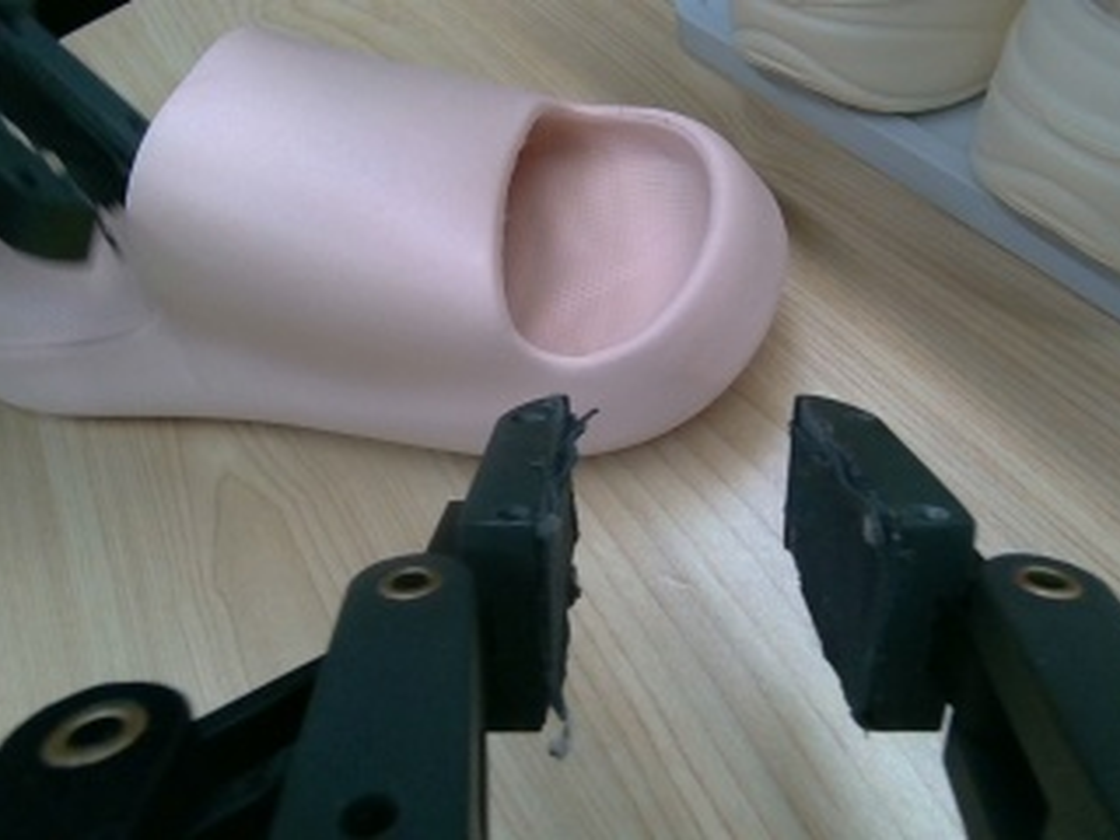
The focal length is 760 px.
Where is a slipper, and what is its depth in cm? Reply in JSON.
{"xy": [414, 246], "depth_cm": 15.8}
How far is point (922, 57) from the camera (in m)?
0.194
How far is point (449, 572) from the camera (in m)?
0.072
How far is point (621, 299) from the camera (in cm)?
18.0
